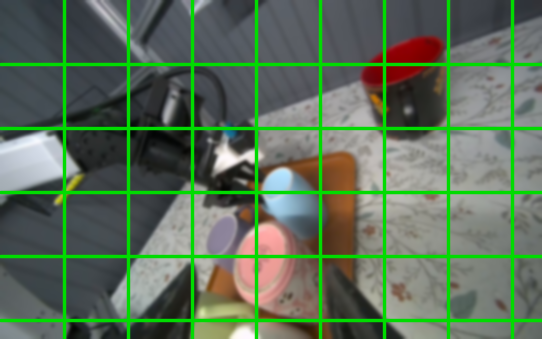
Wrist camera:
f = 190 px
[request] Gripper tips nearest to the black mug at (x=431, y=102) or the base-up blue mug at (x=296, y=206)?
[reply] The base-up blue mug
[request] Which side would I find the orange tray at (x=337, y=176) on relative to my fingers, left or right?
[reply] Right
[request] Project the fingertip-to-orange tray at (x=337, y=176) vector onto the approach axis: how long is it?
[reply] 0.251m
